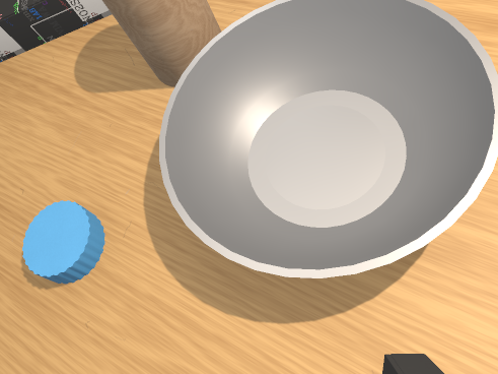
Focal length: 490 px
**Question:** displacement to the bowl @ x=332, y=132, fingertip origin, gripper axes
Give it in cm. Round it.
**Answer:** 7 cm to the right, 4 cm up, 11 cm forward

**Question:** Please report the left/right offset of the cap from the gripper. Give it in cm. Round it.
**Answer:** 6 cm to the left

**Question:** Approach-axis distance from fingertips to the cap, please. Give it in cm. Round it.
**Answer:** 12 cm

